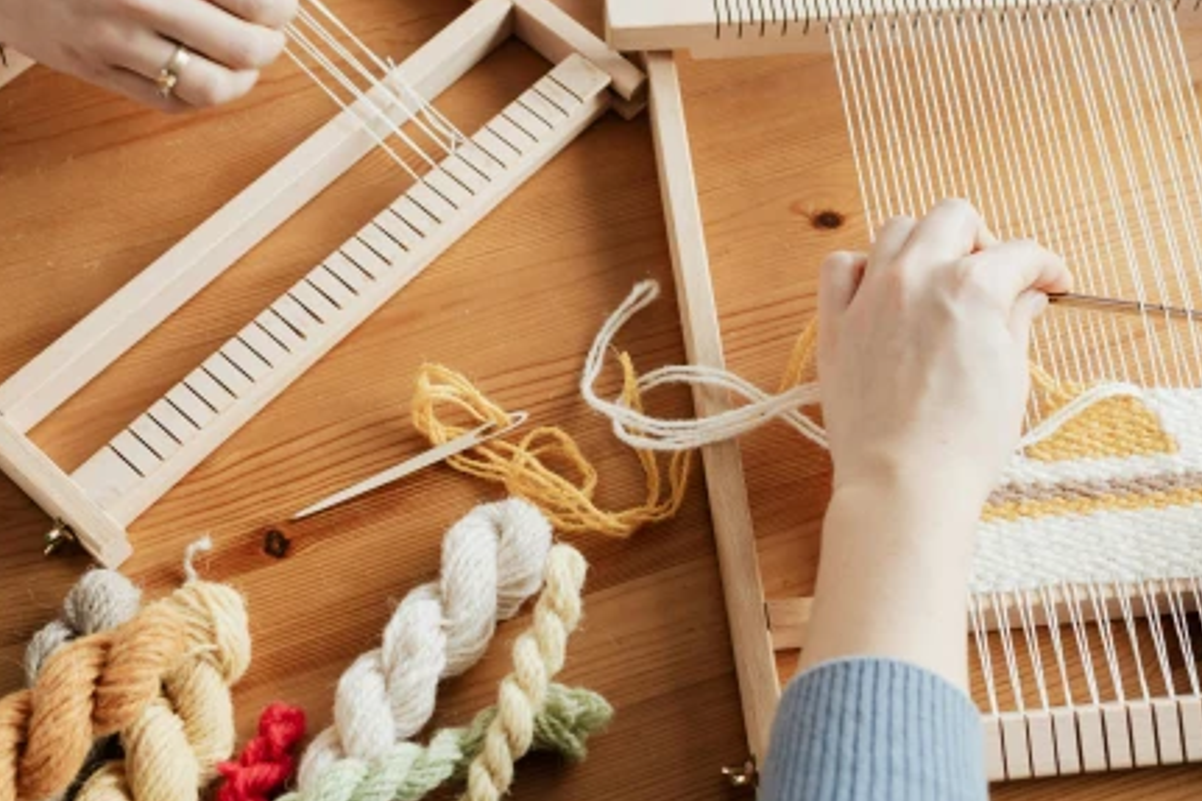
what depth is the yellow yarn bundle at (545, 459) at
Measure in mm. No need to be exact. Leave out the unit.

926

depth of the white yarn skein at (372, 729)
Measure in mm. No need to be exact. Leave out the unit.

827

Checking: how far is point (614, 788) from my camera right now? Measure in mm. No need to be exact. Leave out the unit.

858

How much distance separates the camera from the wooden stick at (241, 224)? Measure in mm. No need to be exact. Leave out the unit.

948

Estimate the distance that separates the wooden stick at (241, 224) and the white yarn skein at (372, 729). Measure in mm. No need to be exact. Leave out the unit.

252

